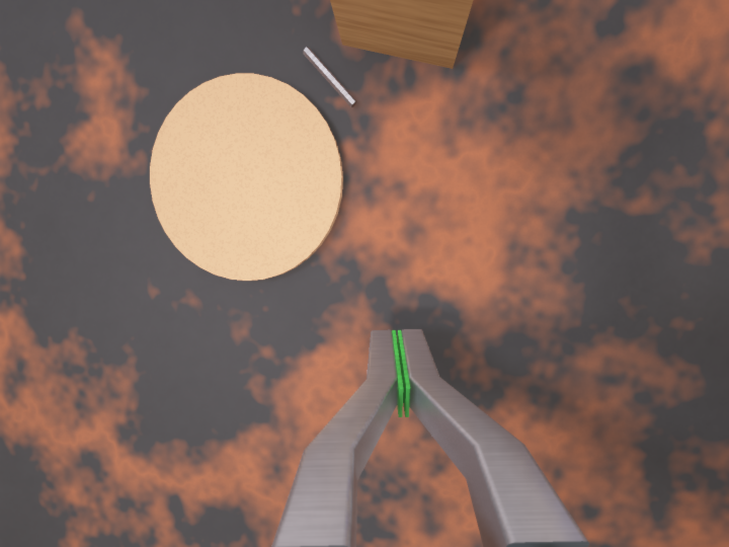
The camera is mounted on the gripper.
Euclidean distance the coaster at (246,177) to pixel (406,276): 3 inches
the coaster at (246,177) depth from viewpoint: 5 inches
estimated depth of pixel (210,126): 5 inches
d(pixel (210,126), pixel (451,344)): 6 inches
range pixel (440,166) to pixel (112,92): 6 inches
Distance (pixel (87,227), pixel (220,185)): 3 inches
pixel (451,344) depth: 5 inches
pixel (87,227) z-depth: 6 inches
